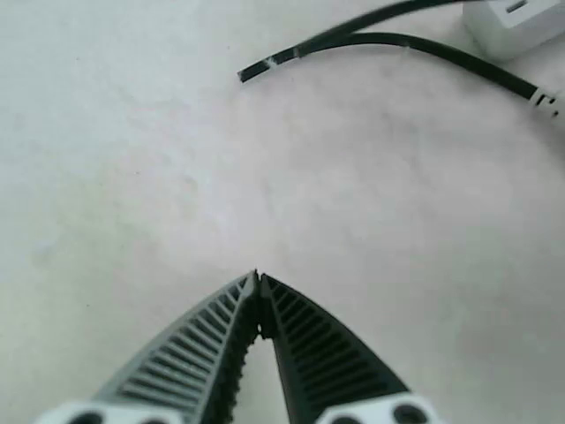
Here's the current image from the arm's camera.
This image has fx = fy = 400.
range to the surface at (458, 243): 0.145 metres
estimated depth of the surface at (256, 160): 0.172 metres
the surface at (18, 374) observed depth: 0.175 metres
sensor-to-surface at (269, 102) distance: 0.177 metres
